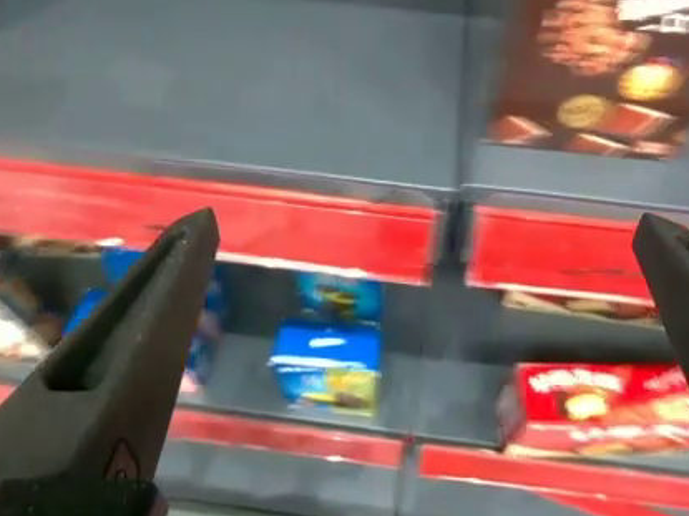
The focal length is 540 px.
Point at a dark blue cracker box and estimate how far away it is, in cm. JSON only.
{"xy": [324, 359], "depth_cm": 47.7}
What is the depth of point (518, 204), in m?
0.23
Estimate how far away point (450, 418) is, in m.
0.57
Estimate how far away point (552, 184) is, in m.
0.24
